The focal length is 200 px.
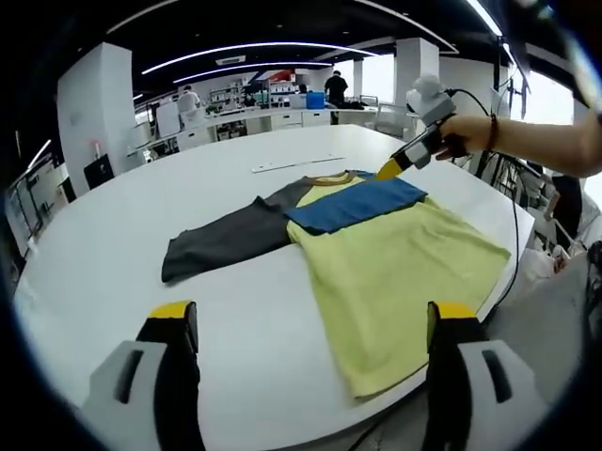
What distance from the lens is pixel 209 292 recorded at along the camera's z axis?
0.726 feet

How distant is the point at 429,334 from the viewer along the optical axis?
0.080 meters

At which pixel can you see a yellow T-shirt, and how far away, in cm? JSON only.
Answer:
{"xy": [399, 273], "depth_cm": 24.0}

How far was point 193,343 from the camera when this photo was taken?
0.232 feet

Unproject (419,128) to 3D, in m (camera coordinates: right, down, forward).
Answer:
(2.512, -2.113, 3.660)

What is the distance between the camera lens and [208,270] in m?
0.252

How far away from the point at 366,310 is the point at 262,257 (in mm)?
156

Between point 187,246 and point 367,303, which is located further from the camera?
point 187,246

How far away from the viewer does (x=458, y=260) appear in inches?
9.68

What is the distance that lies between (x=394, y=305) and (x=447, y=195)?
37.0 cm

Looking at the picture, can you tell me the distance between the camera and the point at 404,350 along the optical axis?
15.5 cm

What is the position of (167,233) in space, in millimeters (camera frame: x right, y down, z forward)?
(-280, 25, 320)

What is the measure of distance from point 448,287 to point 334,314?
0.162m

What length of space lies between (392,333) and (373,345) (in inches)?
1.02

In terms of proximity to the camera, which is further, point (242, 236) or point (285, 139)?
point (285, 139)

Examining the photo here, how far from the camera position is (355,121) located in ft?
10.505

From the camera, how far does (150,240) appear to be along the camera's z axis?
0.996 feet

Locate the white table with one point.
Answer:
(122, 197)

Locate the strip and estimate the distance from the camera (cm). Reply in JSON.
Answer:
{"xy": [287, 164], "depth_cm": 57.2}

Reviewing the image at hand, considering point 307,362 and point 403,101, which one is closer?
point 307,362
